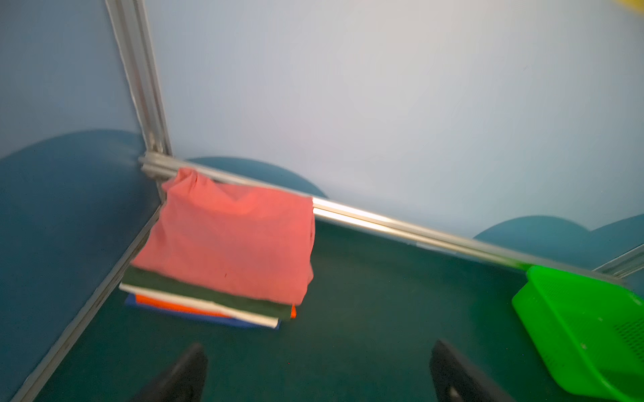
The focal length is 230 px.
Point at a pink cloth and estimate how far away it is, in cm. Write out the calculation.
Location: (231, 239)
Endpoints: (159, 219), (310, 255)
Span in the image = √((310 − 159)² + (255 − 219)²) = 155 px
True span ≈ 22.9 cm
Depth = focal length × true span / span in the image = 230 × 22.9 / 155 = 34.0 cm
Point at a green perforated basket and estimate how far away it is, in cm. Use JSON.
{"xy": [580, 314], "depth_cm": 57.5}
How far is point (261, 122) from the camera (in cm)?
42.4
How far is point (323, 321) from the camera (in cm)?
40.5
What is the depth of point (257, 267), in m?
0.327
